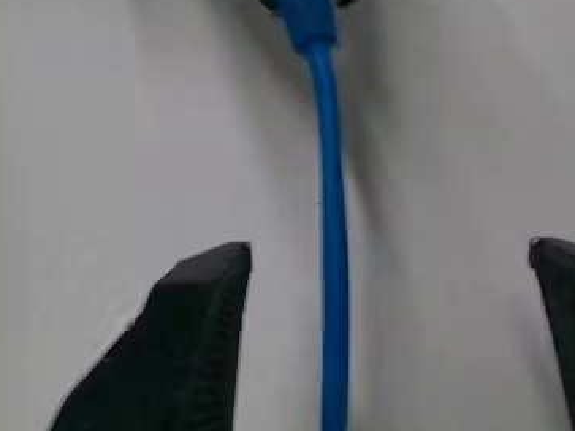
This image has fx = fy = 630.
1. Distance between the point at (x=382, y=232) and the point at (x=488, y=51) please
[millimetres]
Around 65 millimetres, point to point.
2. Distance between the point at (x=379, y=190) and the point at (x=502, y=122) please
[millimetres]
Around 40 millimetres, point to point.
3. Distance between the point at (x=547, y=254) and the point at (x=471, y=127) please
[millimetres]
Around 81 millimetres, point to point.
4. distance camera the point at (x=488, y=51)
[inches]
About 7.0 inches from the camera.
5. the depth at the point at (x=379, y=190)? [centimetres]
About 16.3 centimetres.
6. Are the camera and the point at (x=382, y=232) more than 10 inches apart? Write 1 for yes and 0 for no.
0
